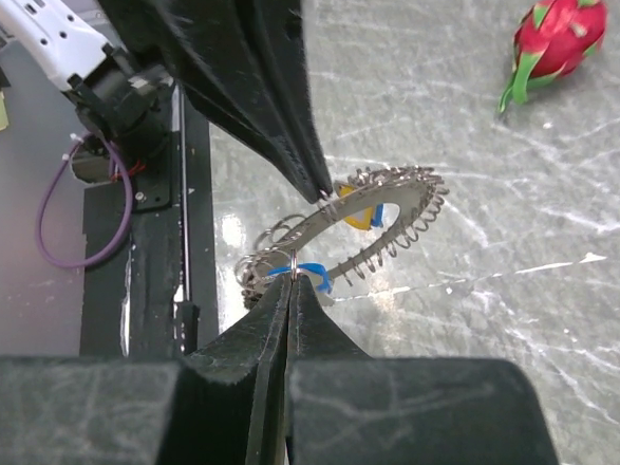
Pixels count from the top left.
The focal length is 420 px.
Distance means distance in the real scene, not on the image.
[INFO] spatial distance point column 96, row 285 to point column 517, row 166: 52.1 centimeters
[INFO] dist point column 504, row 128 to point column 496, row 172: 6.8 centimeters
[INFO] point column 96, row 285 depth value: 48.0 centimeters
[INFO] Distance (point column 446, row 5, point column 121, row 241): 56.9 centimeters
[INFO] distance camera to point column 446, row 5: 61.8 centimeters
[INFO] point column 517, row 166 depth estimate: 50.3 centimeters
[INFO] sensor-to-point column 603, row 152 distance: 50.1 centimeters
